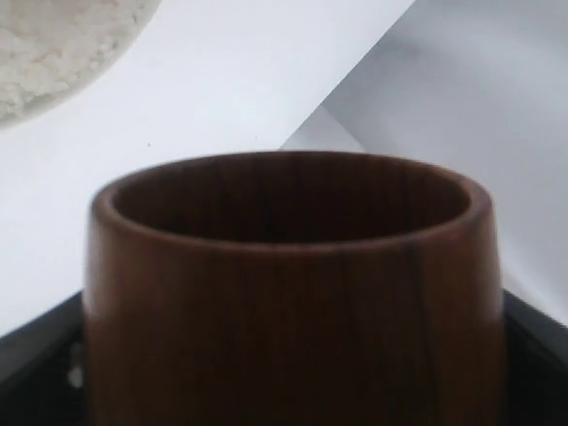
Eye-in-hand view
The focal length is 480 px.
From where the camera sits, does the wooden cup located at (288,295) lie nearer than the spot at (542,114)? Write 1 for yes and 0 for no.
1
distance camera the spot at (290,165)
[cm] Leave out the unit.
12.6
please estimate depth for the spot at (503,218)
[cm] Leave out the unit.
50.6
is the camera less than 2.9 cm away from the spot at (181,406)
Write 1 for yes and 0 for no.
0
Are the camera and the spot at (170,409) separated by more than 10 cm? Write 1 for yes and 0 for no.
0
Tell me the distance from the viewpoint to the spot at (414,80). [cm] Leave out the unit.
56.6
